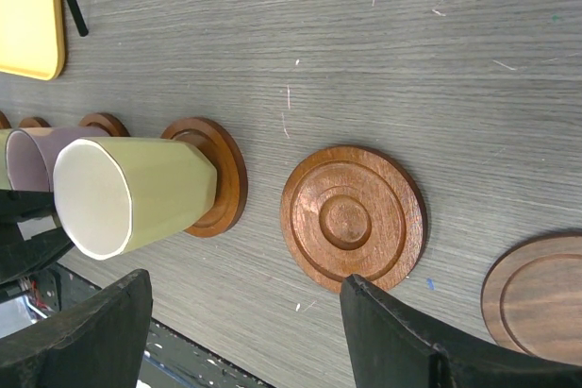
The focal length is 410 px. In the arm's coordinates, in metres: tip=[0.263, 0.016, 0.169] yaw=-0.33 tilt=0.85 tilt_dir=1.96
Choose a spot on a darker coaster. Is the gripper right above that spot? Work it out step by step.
Darker coaster: at (351, 205)
Going straight down, the gripper lands at: (388, 208)
Offset right in the picture ≈ -0.027 m
Offset up in the picture ≈ -0.002 m
Picture right, in the arm's axes = (cos(yaw), sin(yaw)) = (cos(-0.33), sin(-0.33)) = (0.946, -0.324)
Picture up, in the arm's axes = (-sin(yaw), cos(yaw)) = (0.324, 0.946)
Move = offset right × picture right + offset up × picture up = -0.027 × (0.946, -0.324) + (-0.002) × (0.324, 0.946) = (-0.026, 0.007) m
New position = tip + move = (0.263, 0.016) + (-0.026, 0.007) = (0.237, 0.023) m
Distance to move = √((-0.026)² + 0.007²) = 0.027 m
Lined up (within 0.02 m)? 0.027 ≥ 0.02, so no
